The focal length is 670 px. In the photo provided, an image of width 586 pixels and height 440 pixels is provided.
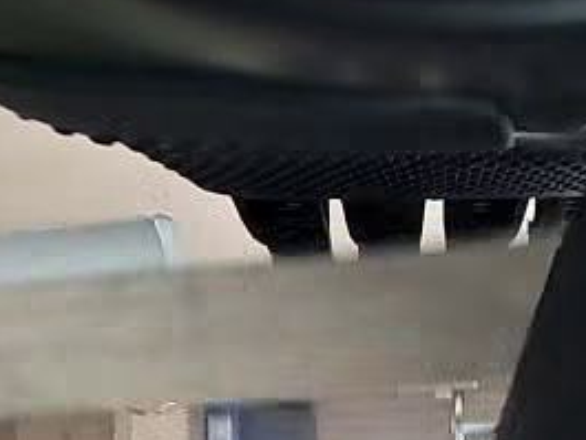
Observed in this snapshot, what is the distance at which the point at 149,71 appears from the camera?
2.41 inches

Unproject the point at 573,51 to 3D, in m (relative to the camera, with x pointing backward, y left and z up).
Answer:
(-0.049, -0.021, 0.013)

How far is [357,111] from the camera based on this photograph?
59 mm

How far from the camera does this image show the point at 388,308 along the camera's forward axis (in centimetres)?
9.7

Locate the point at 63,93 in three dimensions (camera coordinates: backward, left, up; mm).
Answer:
(-66, 19, 10)

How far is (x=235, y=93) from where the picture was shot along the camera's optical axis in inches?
2.36

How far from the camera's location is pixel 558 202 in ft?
0.295

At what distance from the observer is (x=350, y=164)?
85 millimetres

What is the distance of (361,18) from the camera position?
0.052 m

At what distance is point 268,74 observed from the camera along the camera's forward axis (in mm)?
58

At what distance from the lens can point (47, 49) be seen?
6.2cm

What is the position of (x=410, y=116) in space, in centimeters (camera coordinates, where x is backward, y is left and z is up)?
(-5.8, -1.0, 0.9)
